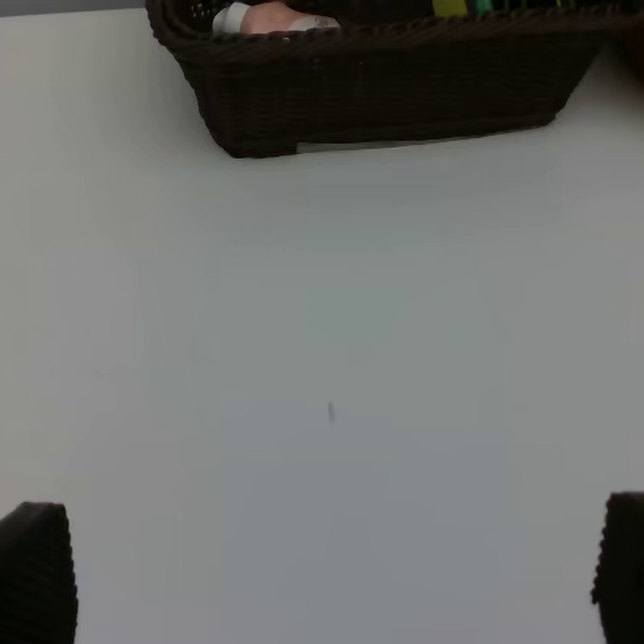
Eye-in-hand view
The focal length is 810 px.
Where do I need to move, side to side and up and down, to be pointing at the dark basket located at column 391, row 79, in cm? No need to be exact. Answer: right 4 centimeters and up 2 centimeters
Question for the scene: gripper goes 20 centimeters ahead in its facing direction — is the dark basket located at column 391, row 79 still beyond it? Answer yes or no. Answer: yes
